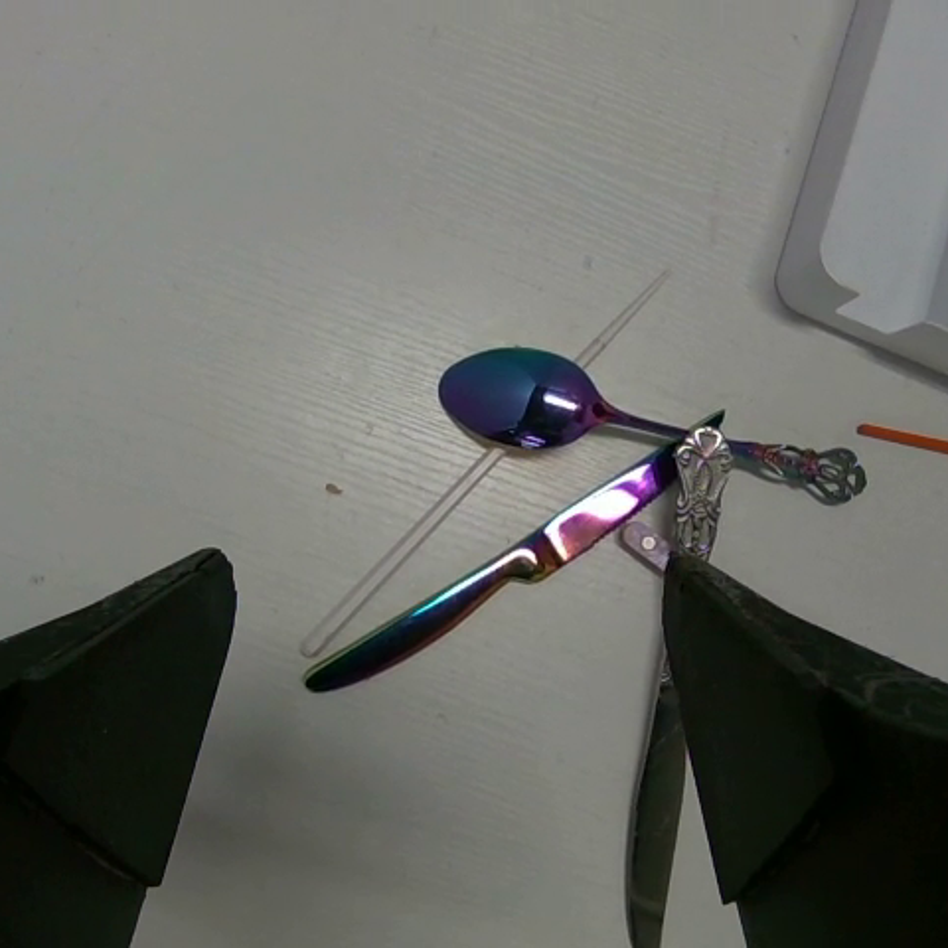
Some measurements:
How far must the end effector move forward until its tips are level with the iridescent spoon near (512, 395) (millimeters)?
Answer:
154
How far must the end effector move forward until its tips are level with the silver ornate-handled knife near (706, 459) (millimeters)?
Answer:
146
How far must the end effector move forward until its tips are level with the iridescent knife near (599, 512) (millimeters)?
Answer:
123
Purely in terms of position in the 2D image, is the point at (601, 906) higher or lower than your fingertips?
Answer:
lower
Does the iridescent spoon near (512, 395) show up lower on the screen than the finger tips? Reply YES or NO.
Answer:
NO
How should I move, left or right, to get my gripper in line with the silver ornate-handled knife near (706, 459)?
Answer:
right
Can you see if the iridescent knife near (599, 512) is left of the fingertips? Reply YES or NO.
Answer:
NO
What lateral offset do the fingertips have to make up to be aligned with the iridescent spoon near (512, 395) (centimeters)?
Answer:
2.1 right
